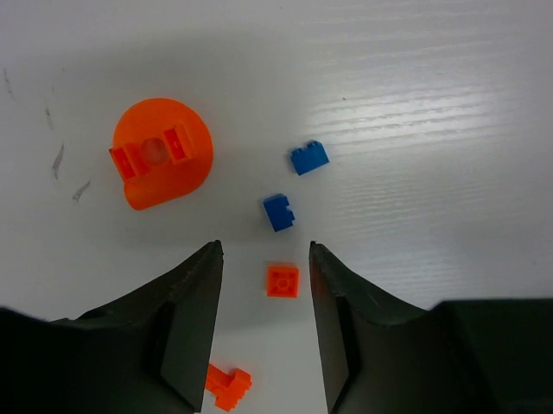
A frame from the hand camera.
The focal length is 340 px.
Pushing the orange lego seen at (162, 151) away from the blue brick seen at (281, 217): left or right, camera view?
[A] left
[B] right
[A] left
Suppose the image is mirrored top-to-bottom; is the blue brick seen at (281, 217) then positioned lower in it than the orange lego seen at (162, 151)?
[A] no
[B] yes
[A] no
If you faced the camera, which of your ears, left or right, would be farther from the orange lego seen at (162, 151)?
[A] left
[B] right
[A] left
